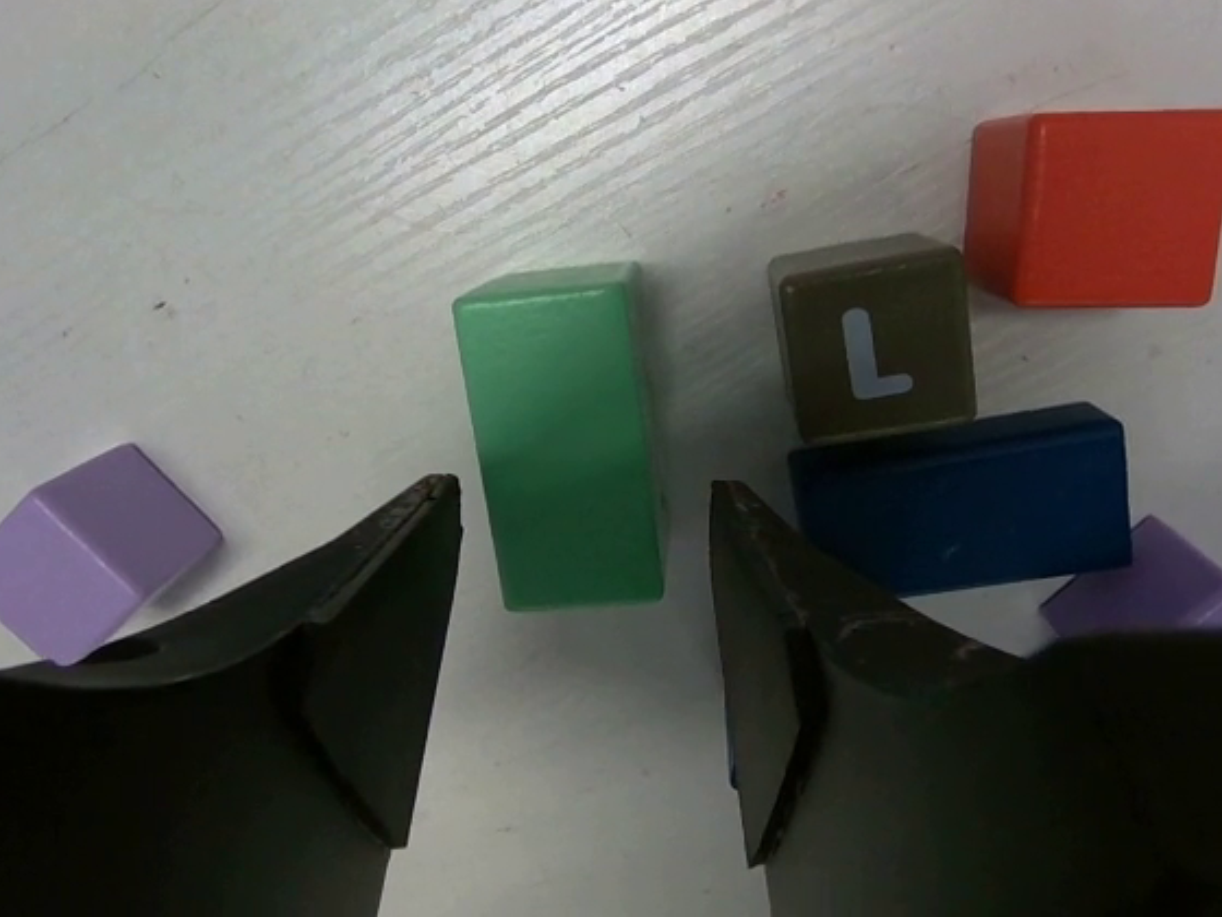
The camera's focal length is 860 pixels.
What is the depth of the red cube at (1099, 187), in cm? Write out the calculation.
Physical span ≈ 2.9 cm
Edges: (1099, 112), (1099, 306)
Span in pixels = 306 - 112 = 194 px
Depth = focal length * physical span / span in pixels = 860 * 2.9 / 194 = 12.9 cm
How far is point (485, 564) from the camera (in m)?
0.189
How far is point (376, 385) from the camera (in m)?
0.180
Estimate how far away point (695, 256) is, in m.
0.166
